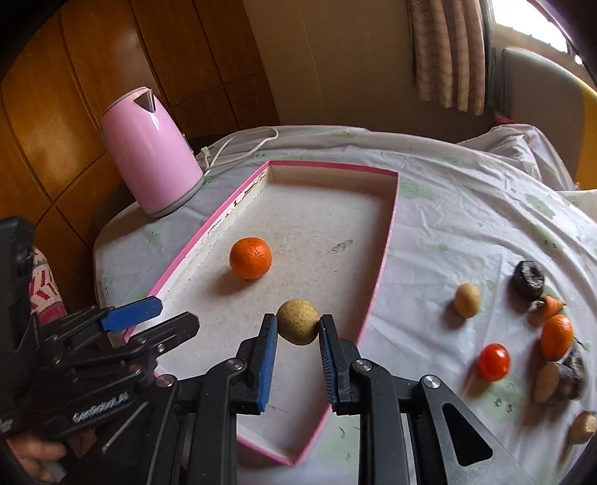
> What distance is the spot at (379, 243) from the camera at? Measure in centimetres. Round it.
22 centimetres
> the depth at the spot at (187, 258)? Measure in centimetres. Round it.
23 centimetres
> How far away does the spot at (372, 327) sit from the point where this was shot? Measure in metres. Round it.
0.17 metres
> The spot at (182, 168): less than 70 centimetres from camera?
yes
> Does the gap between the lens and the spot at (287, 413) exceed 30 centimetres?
no
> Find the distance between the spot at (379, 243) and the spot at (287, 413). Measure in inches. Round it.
7 inches
